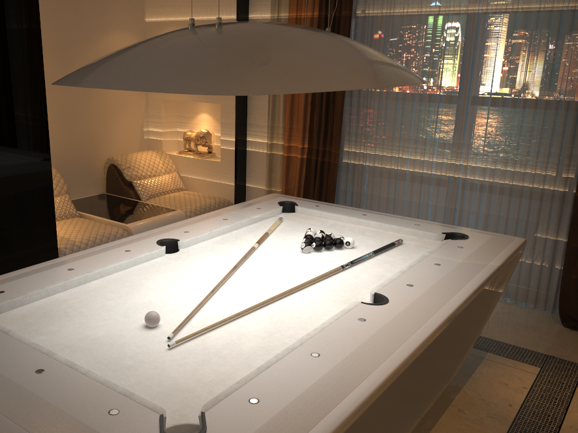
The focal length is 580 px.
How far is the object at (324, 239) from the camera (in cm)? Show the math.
Edges: (300, 245), (353, 240)
Physical span ≈ 27.6 cm
Span in the image = √((353 − 300)² + (245 − 240)²) = 53 px
Distance = focal length × physical span / span in the image = 580 × 27.6 / 53 = 302.0 cm
